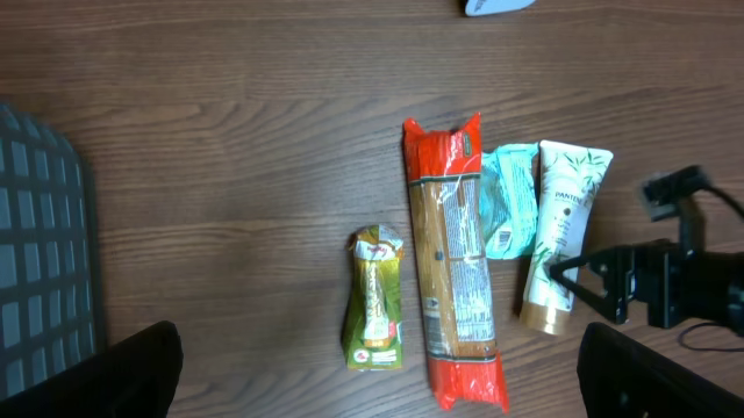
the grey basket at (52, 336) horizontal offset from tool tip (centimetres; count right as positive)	-23.0
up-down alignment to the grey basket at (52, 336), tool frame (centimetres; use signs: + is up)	-12.7
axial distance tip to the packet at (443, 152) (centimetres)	28.7
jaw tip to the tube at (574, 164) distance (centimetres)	39.7
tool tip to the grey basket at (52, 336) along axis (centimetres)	13.0
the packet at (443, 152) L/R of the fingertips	right
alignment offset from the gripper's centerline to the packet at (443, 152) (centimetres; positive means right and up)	(6.8, -4.0)
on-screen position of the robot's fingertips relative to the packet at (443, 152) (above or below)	below
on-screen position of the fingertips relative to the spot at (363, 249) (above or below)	below
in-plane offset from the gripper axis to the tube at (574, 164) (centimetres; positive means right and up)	(22.1, -6.4)
